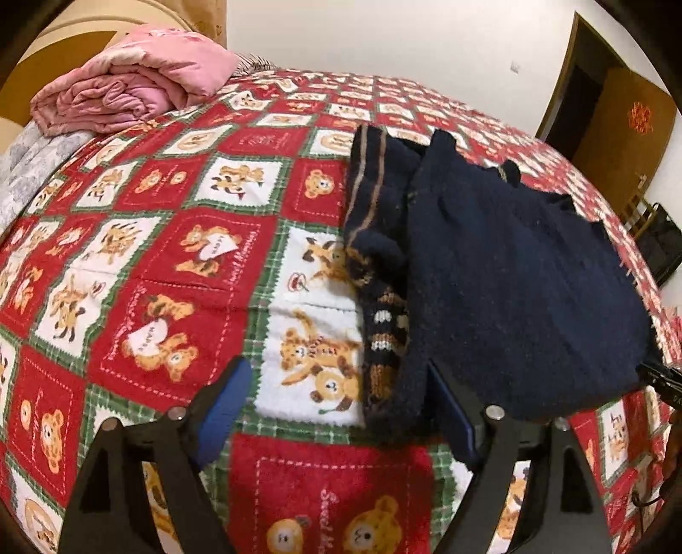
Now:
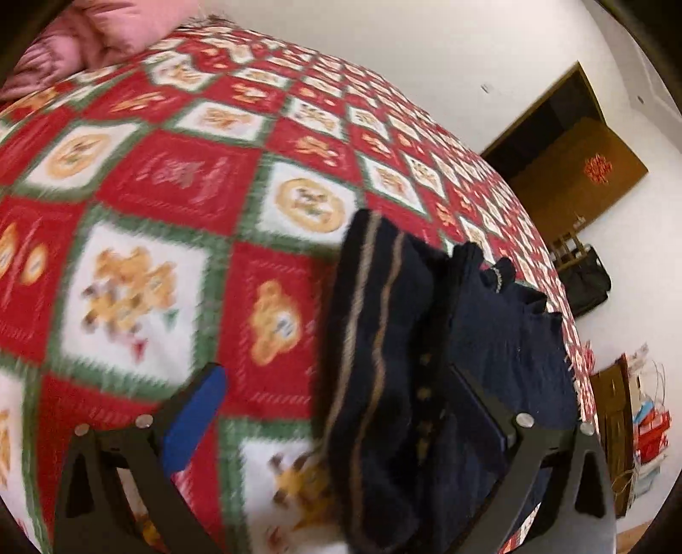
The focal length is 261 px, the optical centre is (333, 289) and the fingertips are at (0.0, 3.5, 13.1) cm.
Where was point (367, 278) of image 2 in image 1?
[366, 152]
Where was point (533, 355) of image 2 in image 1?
[566, 240]
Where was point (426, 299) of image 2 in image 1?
[414, 163]
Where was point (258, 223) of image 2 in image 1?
[310, 151]
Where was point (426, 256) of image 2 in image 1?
[414, 146]
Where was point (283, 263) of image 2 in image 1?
[324, 163]
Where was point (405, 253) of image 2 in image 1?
[390, 140]
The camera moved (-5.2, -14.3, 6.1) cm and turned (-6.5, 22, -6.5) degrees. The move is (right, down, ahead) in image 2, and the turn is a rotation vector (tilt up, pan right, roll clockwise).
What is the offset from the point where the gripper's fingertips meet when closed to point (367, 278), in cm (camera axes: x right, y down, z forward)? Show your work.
In image 1: (366, 152)
Lens distortion: too large to triangulate
Depth by eye ~ 13.8 cm
Right of the camera = (x - centre x) * depth / focal length = (367 - 333) * 13.8 / 261 = 1.8 cm
Down from the camera = (y - centre y) * depth / focal length = (278 - 289) * 13.8 / 261 = -0.6 cm
Offset = (right, down, depth) - fingertips = (1.8, -0.6, 13.8) - (0.0, 3.5, 13.1) = (1.8, -4.1, 0.7) cm
Would the fingertips close on that exact spot? no
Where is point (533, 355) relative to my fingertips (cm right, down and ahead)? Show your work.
In image 1: (566, 240)
Lens distortion: too large to triangulate
Depth by eye ~ 23.0 cm
Right of the camera ~ 23.3 cm
Down from the camera ~ 7.6 cm
Offset = (right, down, depth) - fingertips = (23.3, 7.6, 23.0) - (0.0, 3.5, 13.1) = (23.3, 4.1, 9.9) cm
Would the fingertips close on that exact spot? no
